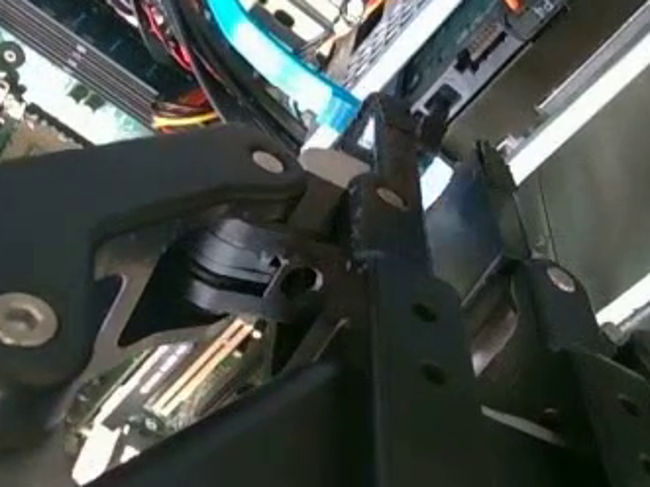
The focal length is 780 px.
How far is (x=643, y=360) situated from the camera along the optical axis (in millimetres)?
111

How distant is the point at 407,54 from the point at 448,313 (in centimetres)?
9.8

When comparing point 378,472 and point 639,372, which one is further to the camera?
point 639,372

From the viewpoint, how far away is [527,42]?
167 millimetres

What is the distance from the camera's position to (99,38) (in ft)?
0.997

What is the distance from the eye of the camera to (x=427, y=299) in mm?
93

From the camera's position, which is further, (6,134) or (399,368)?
(6,134)

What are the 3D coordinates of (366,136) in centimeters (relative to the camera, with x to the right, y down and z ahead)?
(0.8, -2.0, 14.2)

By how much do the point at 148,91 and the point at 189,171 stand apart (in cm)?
22.8

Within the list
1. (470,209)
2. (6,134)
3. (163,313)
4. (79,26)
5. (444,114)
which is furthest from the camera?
(6,134)

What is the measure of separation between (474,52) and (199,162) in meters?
0.089

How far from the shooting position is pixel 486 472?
0.072 meters

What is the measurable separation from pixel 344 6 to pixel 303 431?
0.650 ft

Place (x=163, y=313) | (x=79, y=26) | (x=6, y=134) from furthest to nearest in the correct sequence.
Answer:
(x=6, y=134)
(x=79, y=26)
(x=163, y=313)

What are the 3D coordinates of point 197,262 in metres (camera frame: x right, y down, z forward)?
(-0.017, 0.002, 0.106)

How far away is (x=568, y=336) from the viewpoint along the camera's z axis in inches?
4.20

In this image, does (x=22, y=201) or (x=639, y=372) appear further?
(x=639, y=372)

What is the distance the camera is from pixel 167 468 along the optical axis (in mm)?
67

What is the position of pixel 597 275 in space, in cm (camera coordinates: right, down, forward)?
(8.7, 1.0, 24.3)

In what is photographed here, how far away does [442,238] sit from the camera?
0.472ft

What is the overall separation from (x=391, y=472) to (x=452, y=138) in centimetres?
12.6

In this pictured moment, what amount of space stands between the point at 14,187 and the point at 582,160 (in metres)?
0.247

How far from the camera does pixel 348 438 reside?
78 millimetres
